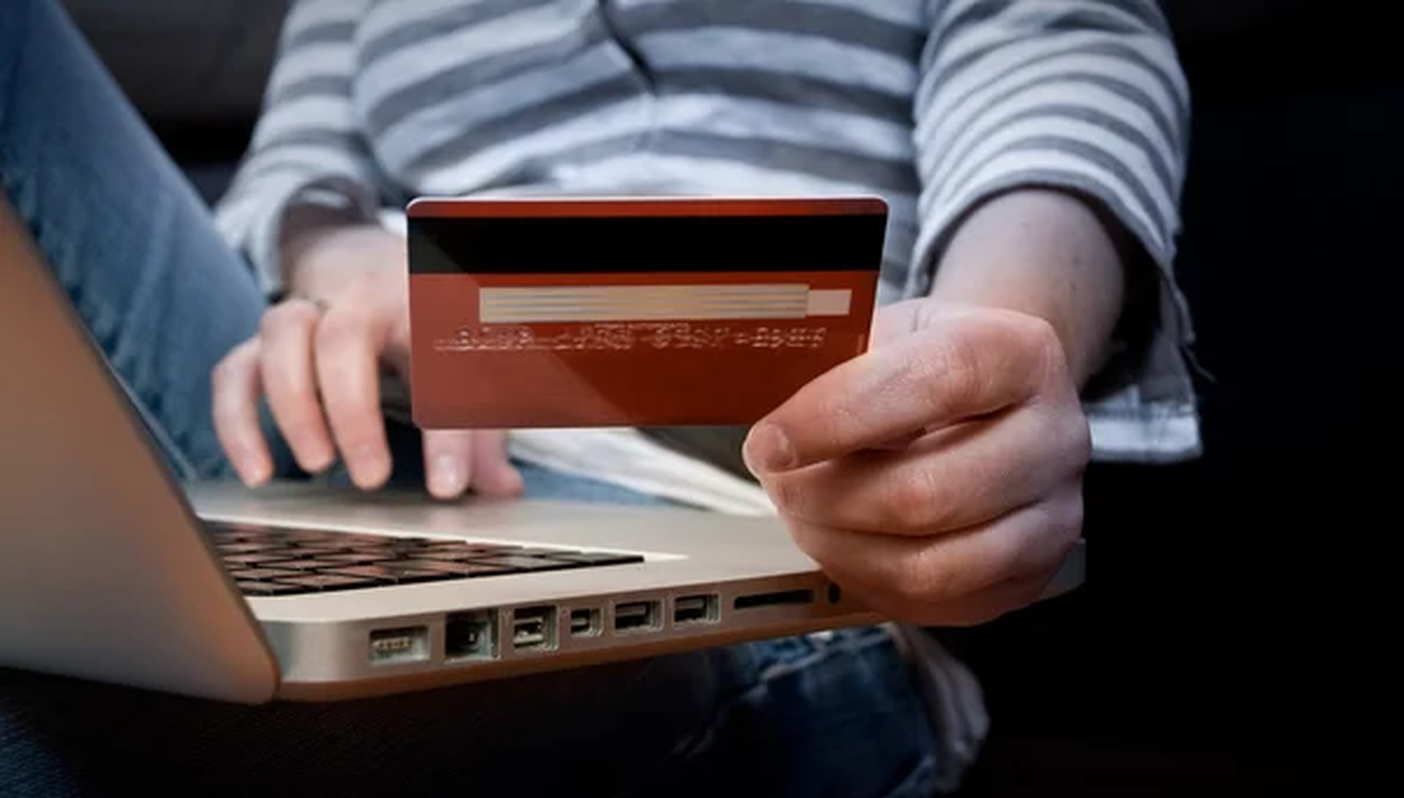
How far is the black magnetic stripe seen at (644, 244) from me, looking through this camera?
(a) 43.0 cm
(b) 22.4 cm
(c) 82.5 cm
(a) 43.0 cm
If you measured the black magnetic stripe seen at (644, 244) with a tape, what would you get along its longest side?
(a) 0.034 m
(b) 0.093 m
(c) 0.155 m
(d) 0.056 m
(b) 0.093 m
